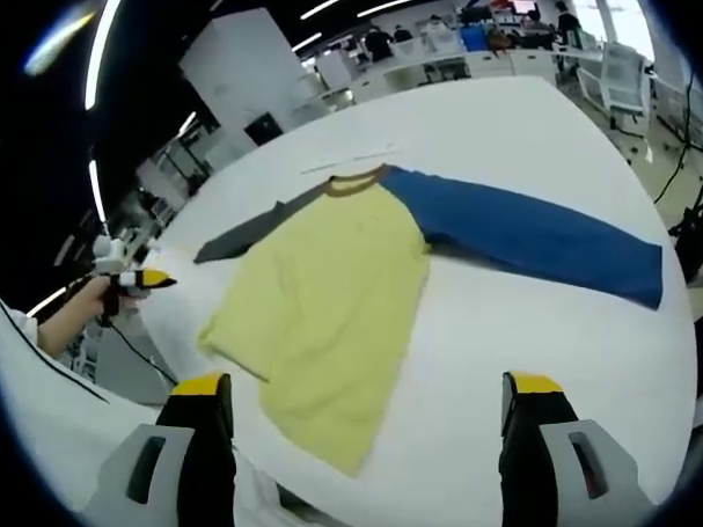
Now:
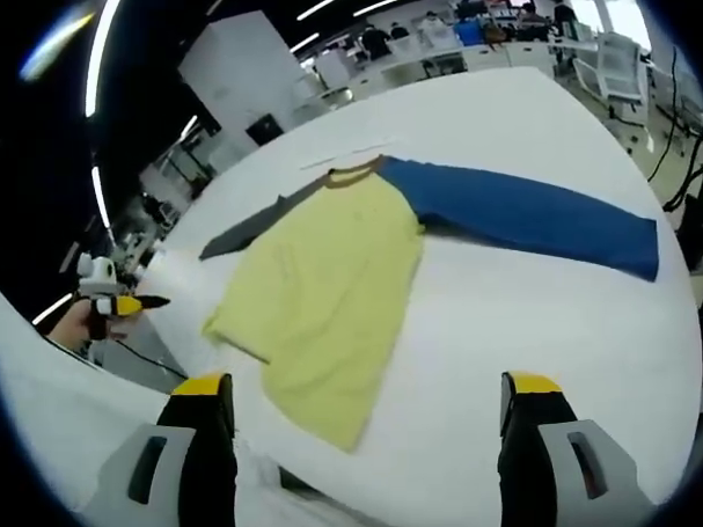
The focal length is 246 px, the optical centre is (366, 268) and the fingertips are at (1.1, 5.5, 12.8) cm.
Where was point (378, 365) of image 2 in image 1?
[383, 391]
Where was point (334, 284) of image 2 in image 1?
[335, 301]
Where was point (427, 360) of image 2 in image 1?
[433, 386]
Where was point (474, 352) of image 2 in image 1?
[479, 378]
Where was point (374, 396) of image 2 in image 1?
[378, 423]
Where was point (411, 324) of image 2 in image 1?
[417, 347]
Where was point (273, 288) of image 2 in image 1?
[272, 302]
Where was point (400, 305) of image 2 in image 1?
[405, 327]
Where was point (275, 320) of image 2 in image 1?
[273, 336]
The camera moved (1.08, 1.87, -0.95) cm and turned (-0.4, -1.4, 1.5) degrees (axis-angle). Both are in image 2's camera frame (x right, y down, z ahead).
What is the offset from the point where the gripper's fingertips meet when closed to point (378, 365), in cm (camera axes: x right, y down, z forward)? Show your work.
Match in image 1: (383, 391)
Lens distortion: too large to triangulate
Estimated depth ≈ 20.6 cm
Right of the camera ≈ 1.1 cm
Down from the camera ≈ 8.6 cm
From the fingertips = (right, down, depth) − fingertips = (1.1, 8.6, 20.6) − (1.1, 5.5, 12.8) = (0.0, 3.1, 7.8) cm
Would closing now pinch that exact spot? no
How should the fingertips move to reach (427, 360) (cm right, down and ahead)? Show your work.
Match in image 1: (433, 386)
Lens distortion: too large to triangulate
Estimated depth ≈ 19.1 cm
Right of the camera ≈ 5.2 cm
Down from the camera ≈ 7.7 cm
From the fingertips = (right, down, depth) − fingertips = (5.2, 7.7, 19.1) − (1.1, 5.5, 12.8) = (4.1, 2.2, 6.3) cm
Would closing now pinch that exact spot? no
